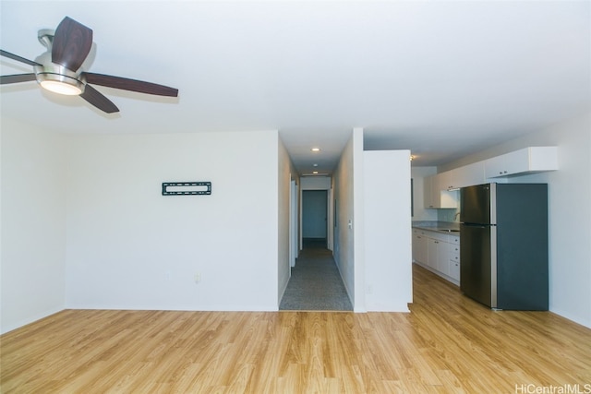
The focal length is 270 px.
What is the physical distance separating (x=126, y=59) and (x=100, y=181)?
2.58m

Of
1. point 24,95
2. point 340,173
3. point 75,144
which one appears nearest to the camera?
point 24,95

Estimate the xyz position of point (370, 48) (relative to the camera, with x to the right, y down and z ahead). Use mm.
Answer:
(472, -932, 1676)

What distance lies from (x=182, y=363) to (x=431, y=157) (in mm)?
5295

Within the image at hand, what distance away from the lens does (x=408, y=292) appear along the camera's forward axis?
342 centimetres

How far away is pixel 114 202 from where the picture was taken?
12.0 feet

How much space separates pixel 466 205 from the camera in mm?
3984

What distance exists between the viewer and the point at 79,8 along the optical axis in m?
1.33

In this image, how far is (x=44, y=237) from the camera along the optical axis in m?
3.38

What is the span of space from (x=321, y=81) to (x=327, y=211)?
680 cm

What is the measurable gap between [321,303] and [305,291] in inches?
22.6

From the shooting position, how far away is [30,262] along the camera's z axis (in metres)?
3.20

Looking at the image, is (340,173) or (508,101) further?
(340,173)

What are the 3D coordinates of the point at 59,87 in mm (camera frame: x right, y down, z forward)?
(-1355, -631, 1535)

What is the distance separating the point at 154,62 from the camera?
1824 millimetres

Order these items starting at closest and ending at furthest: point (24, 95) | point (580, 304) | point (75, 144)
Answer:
point (24, 95) → point (580, 304) → point (75, 144)

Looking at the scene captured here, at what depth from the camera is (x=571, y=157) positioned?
3.08m

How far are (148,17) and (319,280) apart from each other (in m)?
4.34

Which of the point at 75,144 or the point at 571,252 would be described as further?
the point at 75,144

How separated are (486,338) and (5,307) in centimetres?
511

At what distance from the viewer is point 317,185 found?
859 centimetres

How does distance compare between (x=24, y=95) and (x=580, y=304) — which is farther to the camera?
(x=580, y=304)

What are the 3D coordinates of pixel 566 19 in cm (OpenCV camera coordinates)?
(145, -95, 143)
